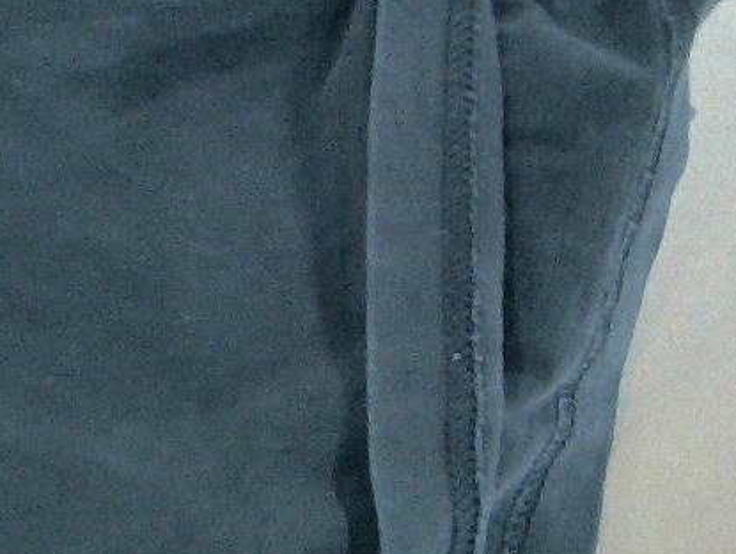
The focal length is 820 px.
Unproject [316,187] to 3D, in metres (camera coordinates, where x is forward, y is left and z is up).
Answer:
(0.180, 0.011, 0.020)

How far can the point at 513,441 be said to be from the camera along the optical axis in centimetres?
17.1

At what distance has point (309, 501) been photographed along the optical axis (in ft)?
0.543

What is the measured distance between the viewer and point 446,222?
171 mm

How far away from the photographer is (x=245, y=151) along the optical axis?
0.592ft

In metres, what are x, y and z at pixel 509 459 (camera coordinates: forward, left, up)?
(0.170, -0.029, -0.037)

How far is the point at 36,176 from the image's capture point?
171 mm

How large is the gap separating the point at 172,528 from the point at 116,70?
96 mm

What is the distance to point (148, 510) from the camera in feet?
0.520

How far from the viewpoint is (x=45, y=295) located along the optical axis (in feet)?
0.547

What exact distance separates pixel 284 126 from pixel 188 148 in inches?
0.86

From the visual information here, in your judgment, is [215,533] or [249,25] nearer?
[215,533]

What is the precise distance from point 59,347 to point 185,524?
0.044 m

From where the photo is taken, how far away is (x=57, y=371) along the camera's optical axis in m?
0.163

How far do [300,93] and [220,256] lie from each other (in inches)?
1.66

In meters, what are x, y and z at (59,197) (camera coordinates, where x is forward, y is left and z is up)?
(0.171, 0.065, 0.017)

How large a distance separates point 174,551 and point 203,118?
9.1 cm

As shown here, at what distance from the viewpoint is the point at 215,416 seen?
167mm

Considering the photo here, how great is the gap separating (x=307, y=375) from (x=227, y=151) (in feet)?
0.172
